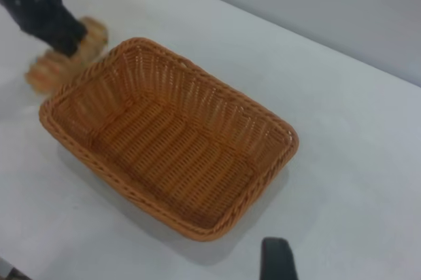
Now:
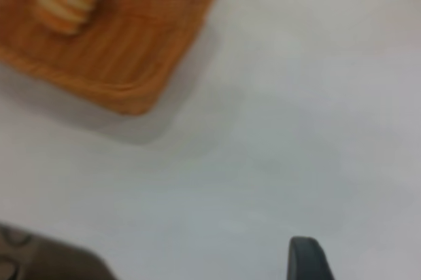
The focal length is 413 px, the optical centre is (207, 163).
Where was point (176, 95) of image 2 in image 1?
[243, 224]
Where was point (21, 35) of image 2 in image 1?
[126, 141]
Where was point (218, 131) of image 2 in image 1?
hidden
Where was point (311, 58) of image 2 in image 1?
[373, 216]
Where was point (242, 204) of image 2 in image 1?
out of view
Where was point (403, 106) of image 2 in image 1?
out of view
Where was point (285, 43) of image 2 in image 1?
[351, 196]
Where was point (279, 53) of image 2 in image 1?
[344, 204]
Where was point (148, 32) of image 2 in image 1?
[231, 161]
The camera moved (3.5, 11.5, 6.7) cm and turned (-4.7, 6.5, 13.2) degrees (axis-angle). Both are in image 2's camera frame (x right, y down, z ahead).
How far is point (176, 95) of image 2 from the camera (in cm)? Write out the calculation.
In image 1: (243, 224)
Lens distortion: small
Corrected for the turn = (243, 224) rotated by (4.7, -6.5, -13.2) degrees = (205, 185)
Disparity in y = 185 - 95 = 90 px
Pixels from centre = 185 - 163 = 22 px
Depth = (focal length * move down - pixels from centre * move ahead) / disparity = (413 * 11.5 - 22 * 6.7) / 90 = (4749.5 - 147.4) / 90 = 4602.1 / 90 = 51.1 cm
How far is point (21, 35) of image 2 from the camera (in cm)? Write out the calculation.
In image 1: (126, 141)
Lens distortion: small
Corrected for the turn = (126, 141) rotated by (4.7, -6.5, -13.2) degrees = (69, 131)
Disparity in y = 131 - 35 = 96 px
Pixels from centre = 131 - 163 = -32 px
Depth = (focal length * move down - pixels from centre * move ahead) / disparity = (413 * 11.5 - (-32) * 6.7) / 96 = (4749.5 - (-214.4)) / 96 = 4963.9 / 96 = 51.7 cm
